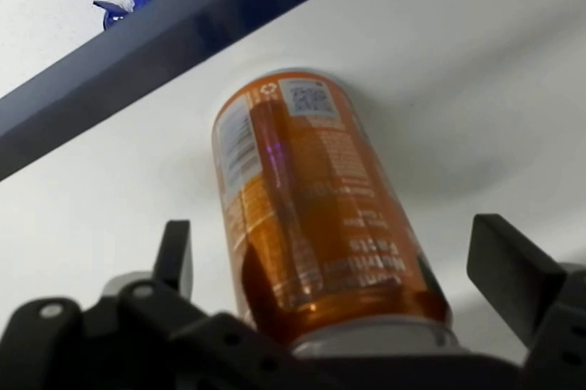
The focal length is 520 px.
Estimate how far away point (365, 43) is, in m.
0.18
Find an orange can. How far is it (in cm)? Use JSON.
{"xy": [314, 191], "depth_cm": 14.6}
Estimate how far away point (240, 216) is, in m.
0.15
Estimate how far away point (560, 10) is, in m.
0.18
